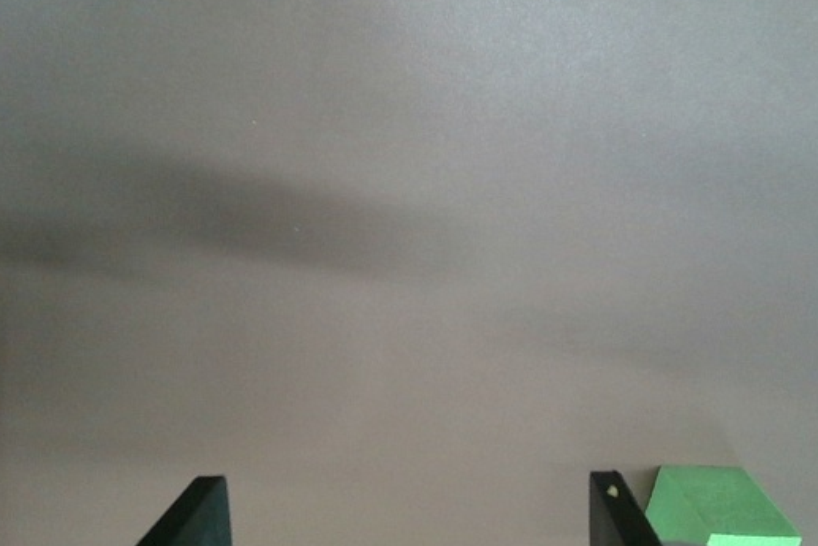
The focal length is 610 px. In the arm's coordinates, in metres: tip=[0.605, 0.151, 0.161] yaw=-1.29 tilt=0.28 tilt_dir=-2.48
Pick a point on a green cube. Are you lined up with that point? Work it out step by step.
Green cube: pixel (709, 507)
Spot straight below the gripper: (392, 259)
Gap right in the image ≈ 0.179 m
Gap up in the image ≈ -0.158 m
Image right, in the arm's axes = (cos(yaw), sin(yaw)) = (cos(-1.29), sin(-1.29)) = (0.277, -0.961)
Image up, in the arm's axes = (-sin(yaw), cos(yaw)) = (0.961, 0.277)
Move = gap right × image right + gap up × image up = 0.179 × (0.277, -0.961) + (-0.158) × (0.961, 0.277) = (-0.102, -0.216) m
New position = tip + move = (0.605, 0.151) + (-0.102, -0.216) = (0.503, -0.065) m
Length of the move = √((-0.102)² + (-0.216)²) = 0.239 m
Lined up (within 0.02 m)? 0.239 ≥ 0.02, so no
